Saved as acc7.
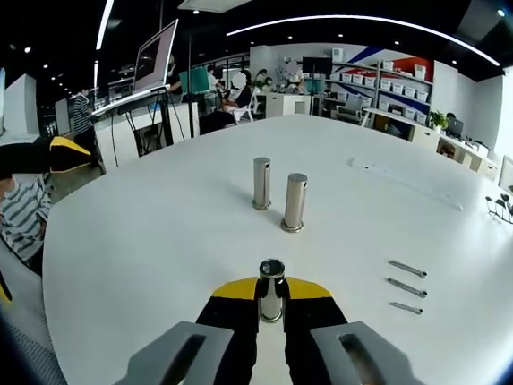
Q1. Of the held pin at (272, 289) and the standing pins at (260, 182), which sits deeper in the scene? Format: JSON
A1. {"value": "standing pins"}

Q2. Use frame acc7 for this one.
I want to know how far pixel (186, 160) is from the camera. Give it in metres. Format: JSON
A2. {"value_m": 0.396}

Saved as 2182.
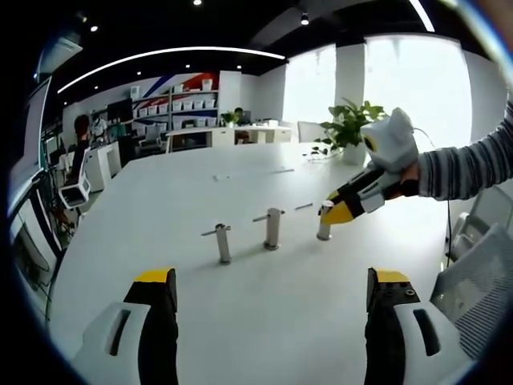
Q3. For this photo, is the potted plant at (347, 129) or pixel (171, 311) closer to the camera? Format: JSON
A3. {"value": "pixel (171, 311)"}

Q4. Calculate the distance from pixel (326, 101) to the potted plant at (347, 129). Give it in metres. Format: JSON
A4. {"value_m": 2.796}

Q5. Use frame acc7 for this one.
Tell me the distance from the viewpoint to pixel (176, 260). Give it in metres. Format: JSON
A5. {"value_m": 0.171}

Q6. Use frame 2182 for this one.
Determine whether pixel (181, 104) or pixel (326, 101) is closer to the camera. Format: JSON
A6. {"value": "pixel (326, 101)"}

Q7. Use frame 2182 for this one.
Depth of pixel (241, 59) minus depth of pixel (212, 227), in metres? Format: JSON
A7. {"value_m": 3.688}

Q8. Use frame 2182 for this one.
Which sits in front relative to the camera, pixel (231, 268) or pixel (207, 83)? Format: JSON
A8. {"value": "pixel (231, 268)"}

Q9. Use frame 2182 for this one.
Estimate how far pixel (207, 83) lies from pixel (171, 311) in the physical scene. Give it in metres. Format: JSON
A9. {"value_m": 5.571}

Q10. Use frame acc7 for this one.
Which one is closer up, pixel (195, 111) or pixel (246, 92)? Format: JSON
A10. {"value": "pixel (195, 111)"}

